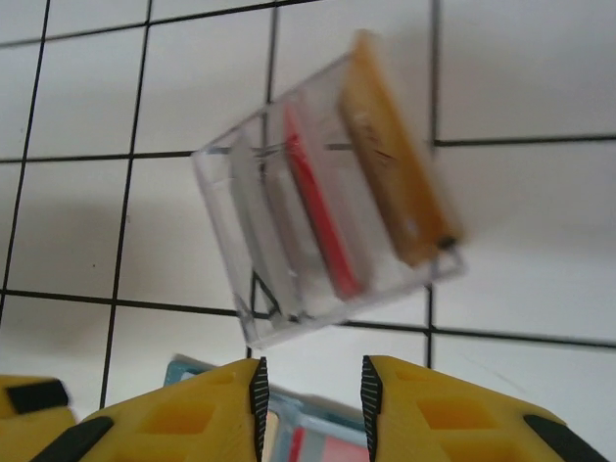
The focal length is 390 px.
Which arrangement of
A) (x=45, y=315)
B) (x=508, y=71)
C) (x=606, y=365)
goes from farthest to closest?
(x=45, y=315), (x=508, y=71), (x=606, y=365)

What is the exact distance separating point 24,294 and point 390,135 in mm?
281

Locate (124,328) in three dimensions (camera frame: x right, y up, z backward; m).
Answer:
(-0.119, -0.063, -0.249)

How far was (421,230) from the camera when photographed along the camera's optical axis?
146 mm

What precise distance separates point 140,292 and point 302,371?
118 millimetres

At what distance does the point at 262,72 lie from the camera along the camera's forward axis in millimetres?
248

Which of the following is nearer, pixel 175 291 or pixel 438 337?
pixel 438 337

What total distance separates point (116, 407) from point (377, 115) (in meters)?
0.135

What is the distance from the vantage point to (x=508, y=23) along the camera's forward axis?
0.211 meters

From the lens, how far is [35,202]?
0.286m

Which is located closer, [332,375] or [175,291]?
[332,375]

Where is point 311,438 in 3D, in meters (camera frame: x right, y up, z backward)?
(0.002, -0.107, -0.197)

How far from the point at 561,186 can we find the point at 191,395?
0.199 metres

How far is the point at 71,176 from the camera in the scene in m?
0.280

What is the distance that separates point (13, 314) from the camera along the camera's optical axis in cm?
27.6

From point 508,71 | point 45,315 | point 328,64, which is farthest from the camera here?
point 45,315

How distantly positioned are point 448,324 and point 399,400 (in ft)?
0.468

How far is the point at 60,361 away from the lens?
0.850 feet

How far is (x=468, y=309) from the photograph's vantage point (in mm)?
196

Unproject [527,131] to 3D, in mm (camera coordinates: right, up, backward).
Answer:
(114, 52, -200)

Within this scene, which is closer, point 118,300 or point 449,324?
point 449,324

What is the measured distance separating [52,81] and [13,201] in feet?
0.320

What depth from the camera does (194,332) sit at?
0.235m
